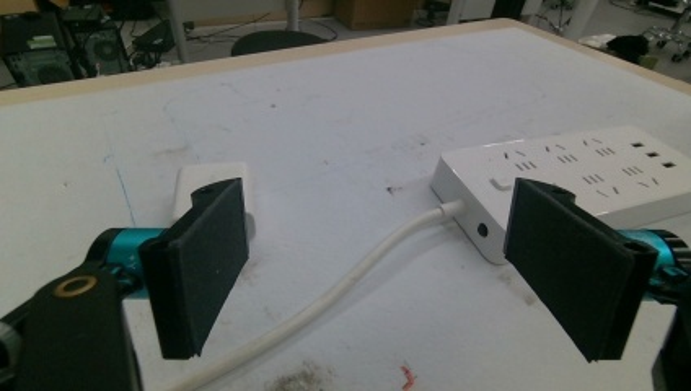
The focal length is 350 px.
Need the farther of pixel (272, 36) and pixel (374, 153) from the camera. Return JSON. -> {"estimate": "pixel (272, 36)"}
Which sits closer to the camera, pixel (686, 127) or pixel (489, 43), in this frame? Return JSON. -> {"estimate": "pixel (686, 127)"}
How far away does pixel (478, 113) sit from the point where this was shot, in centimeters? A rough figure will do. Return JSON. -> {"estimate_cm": 38}
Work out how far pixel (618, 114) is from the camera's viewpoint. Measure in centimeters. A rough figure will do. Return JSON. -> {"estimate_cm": 42}
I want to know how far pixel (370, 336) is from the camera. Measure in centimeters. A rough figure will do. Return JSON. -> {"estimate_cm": 18}
